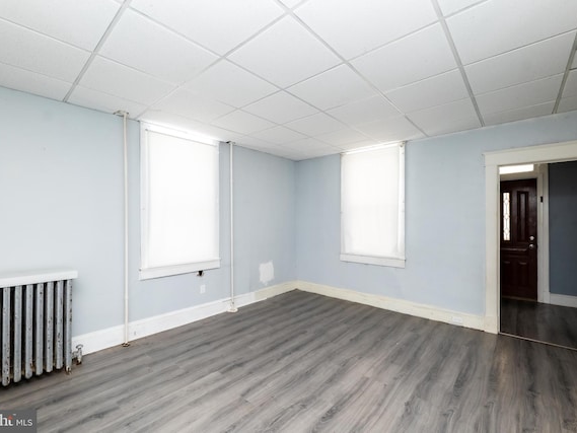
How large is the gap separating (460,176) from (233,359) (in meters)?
3.62

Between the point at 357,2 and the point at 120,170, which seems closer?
the point at 357,2

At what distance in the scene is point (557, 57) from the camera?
6.51 feet

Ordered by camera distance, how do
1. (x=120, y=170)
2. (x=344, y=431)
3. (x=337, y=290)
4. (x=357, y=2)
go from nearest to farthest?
(x=357, y=2)
(x=344, y=431)
(x=120, y=170)
(x=337, y=290)

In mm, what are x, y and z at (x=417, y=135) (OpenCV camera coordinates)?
(1812, -1141, 3820)

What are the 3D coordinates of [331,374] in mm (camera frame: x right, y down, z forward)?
(393, 1454, 2508)

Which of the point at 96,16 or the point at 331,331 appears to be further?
the point at 331,331

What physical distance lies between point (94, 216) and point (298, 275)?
11.8 feet

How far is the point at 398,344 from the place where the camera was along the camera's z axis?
3117mm

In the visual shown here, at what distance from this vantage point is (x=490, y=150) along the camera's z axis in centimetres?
345

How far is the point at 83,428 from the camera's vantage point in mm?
1853

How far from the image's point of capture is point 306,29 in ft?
5.67

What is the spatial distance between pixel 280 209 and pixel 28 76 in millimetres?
3690

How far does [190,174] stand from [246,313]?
2187 mm

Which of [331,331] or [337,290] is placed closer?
[331,331]

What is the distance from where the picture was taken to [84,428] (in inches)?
73.0

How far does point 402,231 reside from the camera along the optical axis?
4.15 meters

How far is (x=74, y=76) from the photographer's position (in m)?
2.29

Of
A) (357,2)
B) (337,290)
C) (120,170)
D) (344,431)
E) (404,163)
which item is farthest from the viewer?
(337,290)

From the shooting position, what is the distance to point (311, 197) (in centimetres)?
531

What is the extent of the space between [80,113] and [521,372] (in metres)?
5.04

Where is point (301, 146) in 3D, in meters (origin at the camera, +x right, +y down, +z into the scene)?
(0.22, -1.14, 4.44)

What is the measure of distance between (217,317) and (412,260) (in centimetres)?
299
